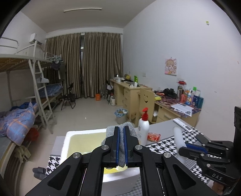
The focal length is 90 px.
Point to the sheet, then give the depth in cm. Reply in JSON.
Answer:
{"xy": [178, 135], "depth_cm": 15.4}

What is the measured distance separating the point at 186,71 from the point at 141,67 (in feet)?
4.79

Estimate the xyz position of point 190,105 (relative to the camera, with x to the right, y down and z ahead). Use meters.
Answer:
(0.937, 0.011, 0.996)

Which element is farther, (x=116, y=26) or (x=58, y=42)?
(x=116, y=26)

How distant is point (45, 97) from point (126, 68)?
292.1 cm

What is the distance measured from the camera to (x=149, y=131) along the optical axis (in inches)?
21.11

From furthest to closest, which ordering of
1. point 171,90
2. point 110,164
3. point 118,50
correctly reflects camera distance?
point 118,50
point 171,90
point 110,164

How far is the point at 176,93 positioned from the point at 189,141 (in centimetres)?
119.2

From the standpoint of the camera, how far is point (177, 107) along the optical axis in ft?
3.01

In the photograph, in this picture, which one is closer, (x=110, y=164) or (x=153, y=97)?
(x=110, y=164)

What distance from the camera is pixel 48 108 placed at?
2090mm

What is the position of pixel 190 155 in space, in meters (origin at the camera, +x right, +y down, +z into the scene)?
(0.118, 0.085, 0.106)

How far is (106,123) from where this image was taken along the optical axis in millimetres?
1987

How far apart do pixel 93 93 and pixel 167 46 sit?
310.3cm

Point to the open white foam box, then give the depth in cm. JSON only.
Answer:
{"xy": [68, 140], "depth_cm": 21.9}

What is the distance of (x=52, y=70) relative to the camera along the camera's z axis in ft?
8.99

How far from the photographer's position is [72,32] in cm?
246.0

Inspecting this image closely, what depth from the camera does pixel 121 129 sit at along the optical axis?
0.408 ft

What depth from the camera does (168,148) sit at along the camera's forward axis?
1.287ft

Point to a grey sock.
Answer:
(130, 128)
